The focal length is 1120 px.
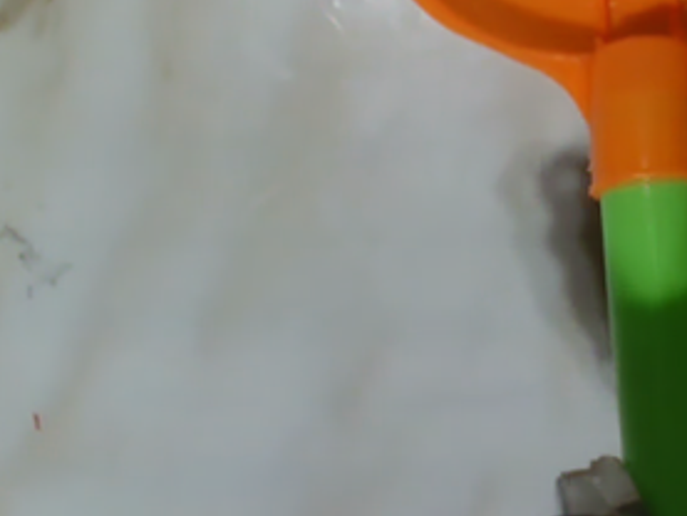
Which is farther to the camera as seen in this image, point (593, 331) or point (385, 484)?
point (385, 484)

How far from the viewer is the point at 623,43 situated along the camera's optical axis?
0.188 meters

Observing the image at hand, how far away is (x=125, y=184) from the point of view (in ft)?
0.962

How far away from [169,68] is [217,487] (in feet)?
0.381

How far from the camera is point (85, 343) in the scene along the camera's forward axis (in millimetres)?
312

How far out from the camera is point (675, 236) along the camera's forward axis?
0.178 metres

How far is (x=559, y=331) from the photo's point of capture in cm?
27.6

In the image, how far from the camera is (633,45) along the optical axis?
0.612 feet

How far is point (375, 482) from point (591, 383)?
6.6cm

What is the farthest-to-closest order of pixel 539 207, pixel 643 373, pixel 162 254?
pixel 162 254 > pixel 539 207 > pixel 643 373

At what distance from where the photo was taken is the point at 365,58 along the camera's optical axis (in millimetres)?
265

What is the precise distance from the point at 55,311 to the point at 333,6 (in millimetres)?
114

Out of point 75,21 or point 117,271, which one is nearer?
point 75,21

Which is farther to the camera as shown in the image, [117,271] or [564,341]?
[117,271]

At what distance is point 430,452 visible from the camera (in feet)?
0.974

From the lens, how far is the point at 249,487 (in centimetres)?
31.5

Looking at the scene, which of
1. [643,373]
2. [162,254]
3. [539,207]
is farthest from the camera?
[162,254]

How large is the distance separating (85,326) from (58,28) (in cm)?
7.9

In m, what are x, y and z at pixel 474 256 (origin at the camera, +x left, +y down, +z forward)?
(-0.032, 0.000, 0.275)

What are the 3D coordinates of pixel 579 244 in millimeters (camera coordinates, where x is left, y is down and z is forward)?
(-57, -3, 267)

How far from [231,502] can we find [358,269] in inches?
3.17

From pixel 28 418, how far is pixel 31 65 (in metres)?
0.099

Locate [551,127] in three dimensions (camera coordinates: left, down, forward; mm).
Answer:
(-49, -31, 259)
